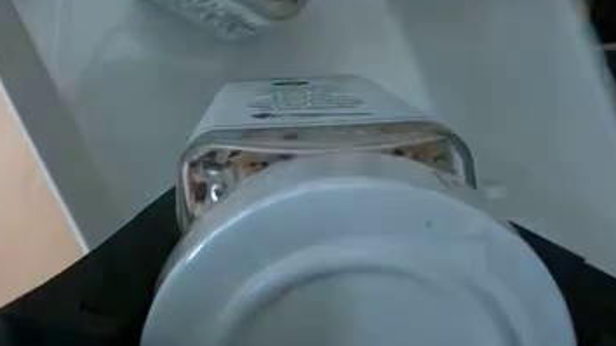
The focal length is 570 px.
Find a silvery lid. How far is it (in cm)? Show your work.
Pixel: (359, 306)
Endpoints: (159, 290), (557, 290)
Size in pixels = 557 − 159 = 398 px
Real size ≈ 4.3 cm
Distance from the camera = focal length × real size / size in pixels = 570 × 4.3 / 398 = 6.2 cm
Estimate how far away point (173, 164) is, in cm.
20.3
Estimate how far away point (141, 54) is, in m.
0.200
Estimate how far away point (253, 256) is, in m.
0.060
